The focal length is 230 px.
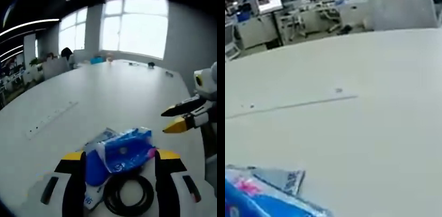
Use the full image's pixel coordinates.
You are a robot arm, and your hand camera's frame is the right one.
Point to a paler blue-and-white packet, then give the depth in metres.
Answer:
(268, 178), 0.271 metres

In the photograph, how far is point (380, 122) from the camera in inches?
14.32

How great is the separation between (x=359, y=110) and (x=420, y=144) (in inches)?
5.34

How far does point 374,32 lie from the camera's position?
948mm

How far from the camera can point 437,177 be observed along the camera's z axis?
247mm

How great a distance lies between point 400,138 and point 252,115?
30.9 centimetres

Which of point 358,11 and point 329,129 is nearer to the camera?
point 329,129

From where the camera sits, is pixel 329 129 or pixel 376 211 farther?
pixel 329 129

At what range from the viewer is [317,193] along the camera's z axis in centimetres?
25.7

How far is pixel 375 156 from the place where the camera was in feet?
0.975

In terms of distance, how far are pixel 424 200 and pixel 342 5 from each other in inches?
116.14

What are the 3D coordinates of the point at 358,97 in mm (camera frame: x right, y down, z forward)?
(49, -22, 446)

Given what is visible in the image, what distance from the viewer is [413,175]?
25.7 cm

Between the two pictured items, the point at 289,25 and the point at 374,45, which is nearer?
the point at 374,45

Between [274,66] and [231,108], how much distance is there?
10.77 inches

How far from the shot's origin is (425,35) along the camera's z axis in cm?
82.7

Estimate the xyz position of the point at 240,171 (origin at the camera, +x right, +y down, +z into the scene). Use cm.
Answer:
(-12.6, 8.4, 28.1)

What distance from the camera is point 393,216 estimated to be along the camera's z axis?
0.698ft
